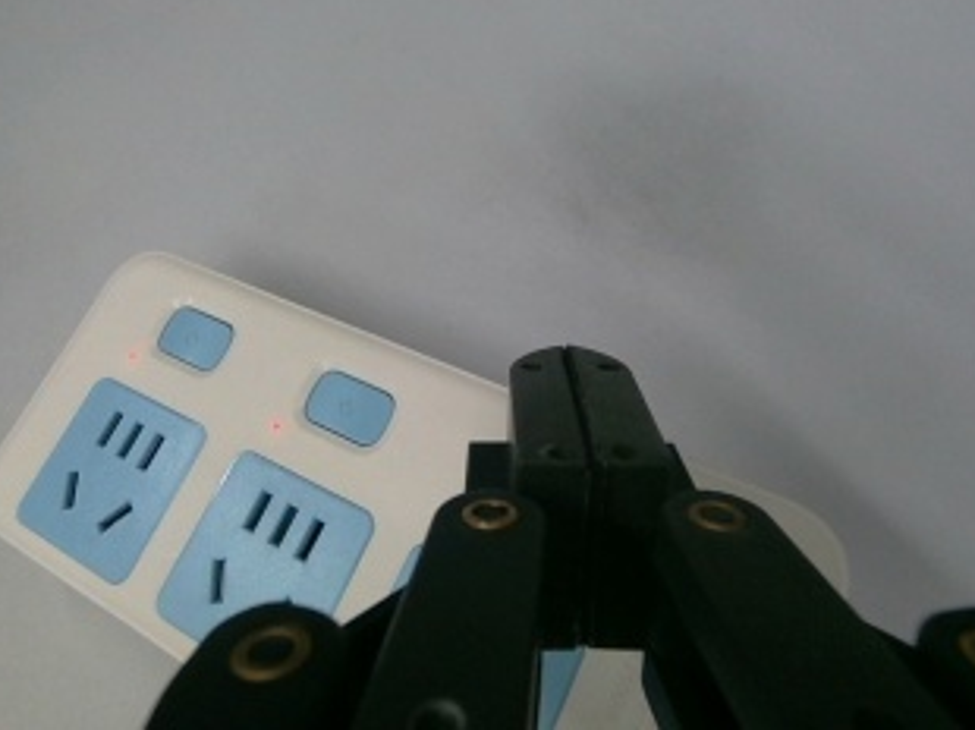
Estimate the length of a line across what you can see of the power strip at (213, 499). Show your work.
Real span ≈ 6.8 cm
Edge pixels: (131, 623), (332, 322)
Apparent span = sqrt((332 - 131)^2 + (623 - 322)^2) = 362 px
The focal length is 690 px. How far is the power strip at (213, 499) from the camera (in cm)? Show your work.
Depth = focal length * real span / apparent span = 690 * 6.8 / 362 = 13.0 cm
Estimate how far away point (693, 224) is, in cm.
15.6
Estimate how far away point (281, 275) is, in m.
0.182
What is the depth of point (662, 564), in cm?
6.8
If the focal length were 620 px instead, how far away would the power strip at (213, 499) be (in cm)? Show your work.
Depth = focal length * real span / apparent span = 620 * 6.8 / 362 = 11.6 cm
